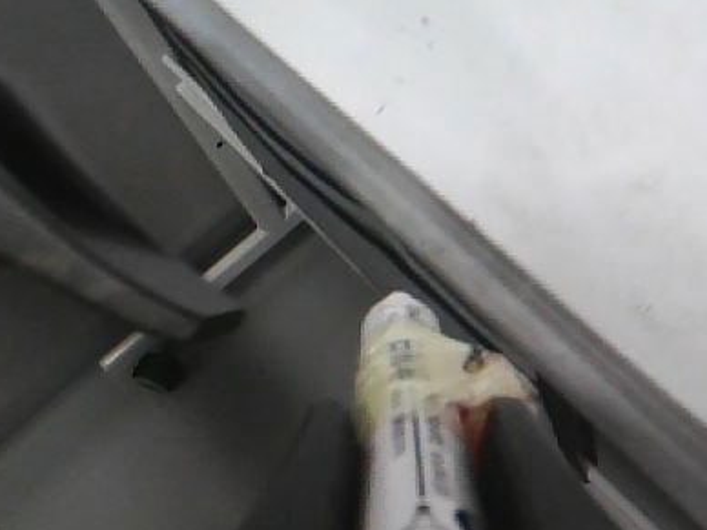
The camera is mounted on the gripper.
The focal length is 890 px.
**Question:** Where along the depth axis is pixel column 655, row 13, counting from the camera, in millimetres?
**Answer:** ~206 mm.

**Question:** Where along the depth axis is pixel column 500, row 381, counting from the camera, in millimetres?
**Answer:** ~112 mm.

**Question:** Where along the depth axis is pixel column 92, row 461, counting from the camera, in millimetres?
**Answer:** ~1276 mm.

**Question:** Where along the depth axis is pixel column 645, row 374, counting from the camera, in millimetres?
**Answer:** ~222 mm.

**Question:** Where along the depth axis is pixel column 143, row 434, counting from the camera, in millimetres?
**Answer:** ~1265 mm.

